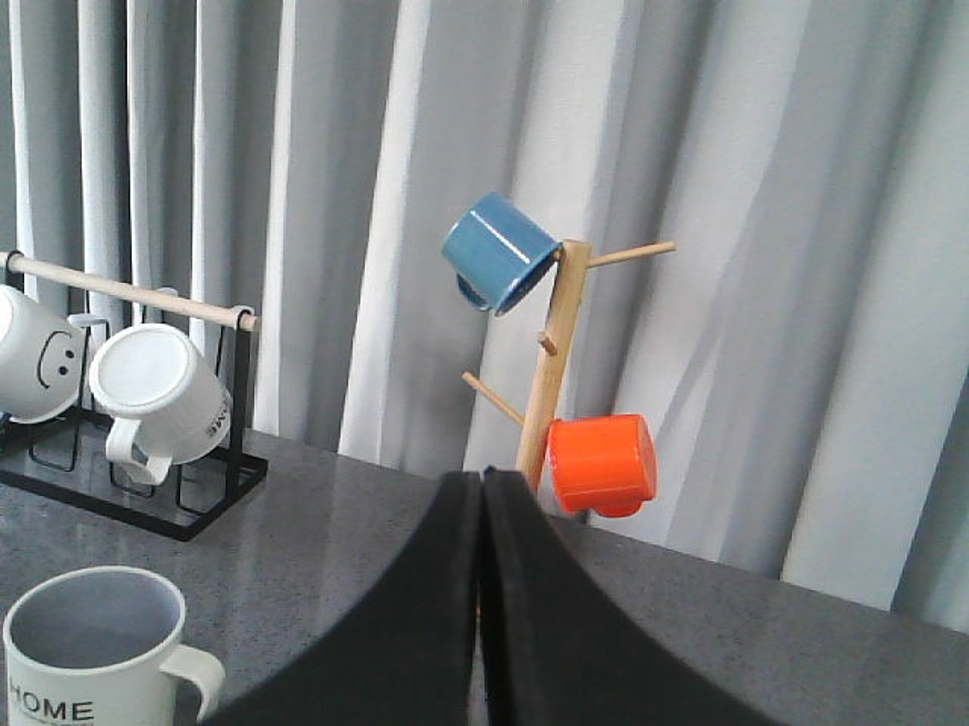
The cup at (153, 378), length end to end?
~114 millimetres.
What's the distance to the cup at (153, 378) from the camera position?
~549 millimetres.
